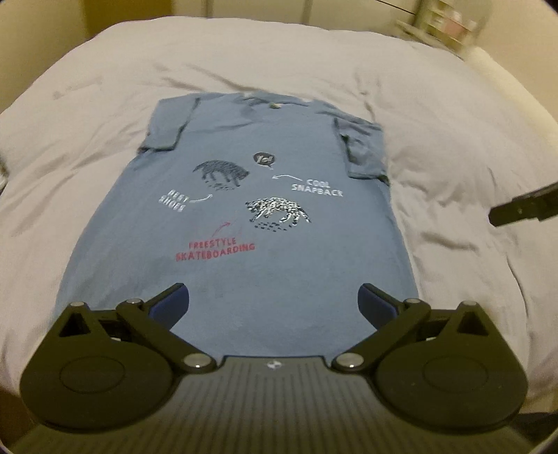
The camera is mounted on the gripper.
The camera is separated from the spot at column 451, row 41 by 1202 millimetres.
The camera sees the spot at column 324, row 161 at a depth of 427 millimetres.
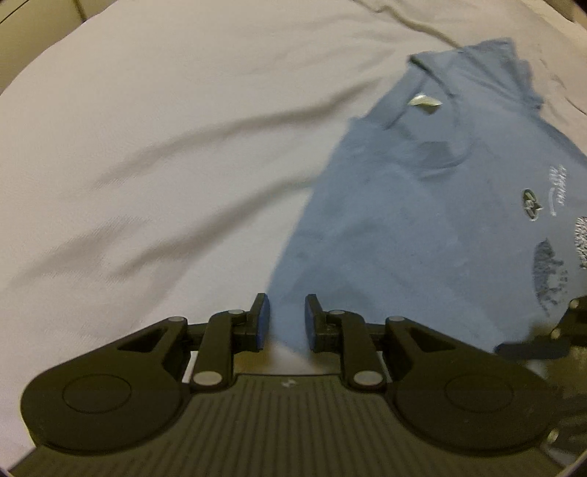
The camera is separated from the spot at column 491, row 76 by 271 millimetres.
The camera sees the spot at column 368, row 163 at a depth of 196 millimetres.
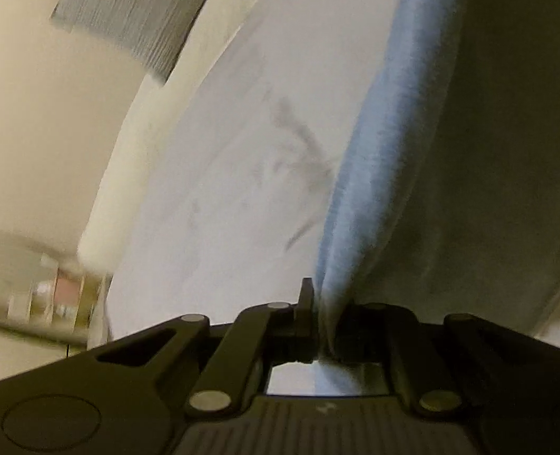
The camera is separated from the spot at column 154, row 56 by 867 millimetres.
The camera sees the spot at column 330, row 145 at a depth of 530 millimetres.
